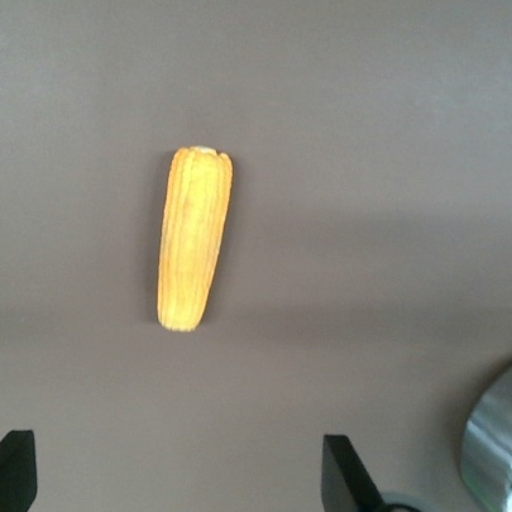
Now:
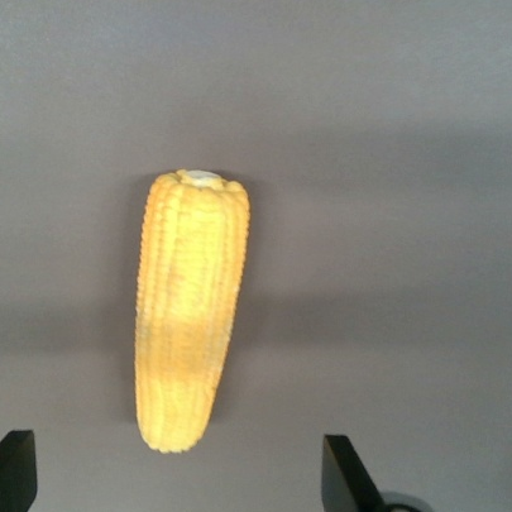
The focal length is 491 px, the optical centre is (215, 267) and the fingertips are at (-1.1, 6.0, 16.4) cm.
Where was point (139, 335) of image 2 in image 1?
[163, 246]
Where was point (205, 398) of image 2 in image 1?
[203, 289]
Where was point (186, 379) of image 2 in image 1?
[192, 275]
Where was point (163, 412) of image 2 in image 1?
[176, 297]
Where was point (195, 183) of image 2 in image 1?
[201, 151]
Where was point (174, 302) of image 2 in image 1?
[187, 220]
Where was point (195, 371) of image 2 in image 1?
[197, 268]
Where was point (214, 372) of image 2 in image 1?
[209, 272]
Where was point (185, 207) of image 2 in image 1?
[195, 163]
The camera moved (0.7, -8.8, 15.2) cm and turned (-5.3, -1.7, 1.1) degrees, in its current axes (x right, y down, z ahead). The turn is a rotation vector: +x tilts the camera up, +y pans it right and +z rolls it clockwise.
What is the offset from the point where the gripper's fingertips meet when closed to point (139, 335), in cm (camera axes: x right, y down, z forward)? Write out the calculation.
Match in image 1: (163, 246)
Lens distortion: small
Corrected for the turn = (163, 246) rotated by (5.3, 1.7, -1.1) degrees = (177, 201)
Parallax in y = 201 - 335 = -134 px
Pixels from centre = 201 - 267 = -66 px
Depth = (focal length * move down - pixels from centre * move ahead) / parallax = (491 * (-8.8) - (-66) * 15.2) / (-134) = (-4320.8 - (-1003.2)) / (-134) = -3317.6 / (-134) = 24.8 cm
Right of the camera = (x - centre x) * depth / focal length = (139 - 215) * 24.8 / 491 = -3.8 cm
Down from the camera = (y - centre y) * depth / focal length = (335 - 267) * 24.8 / 491 = 3.4 cm
Offset = (right, down, depth) - fingertips = (-3.8, 3.4, 24.8) - (-1.1, 6.0, 16.4) = (-2.7, -2.6, 8.4) cm
If I closed now, would that point be between the fingertips? no
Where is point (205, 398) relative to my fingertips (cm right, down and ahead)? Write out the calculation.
Match in image 1: (203, 289)
Lens distortion: small
Corrected for the turn = (203, 289) rotated by (5.3, 1.7, -1.1) degrees = (218, 244)
Parallax in y = 244 - 398 = -154 px
Pixels from centre = 244 - 267 = -23 px
Depth = (focal length * move down - pixels from centre * move ahead) / parallax = (491 * (-8.8) - (-23) * 15.2) / (-154) = (-4320.8 - (-349.6)) / (-154) = -3971.2 / (-154) = 25.8 cm
Right of the camera = (x - centre x) * depth / focal length = (205 - 215) * 25.8 / 491 = -0.5 cm
Down from the camera = (y - centre y) * depth / focal length = (398 - 267) * 25.8 / 491 = 6.9 cm
Offset = (right, down, depth) - fingertips = (-0.5, 6.9, 25.8) - (-1.1, 6.0, 16.4) = (0.6, 0.9, 9.4) cm
If I closed now, would that point be between the fingertips? no
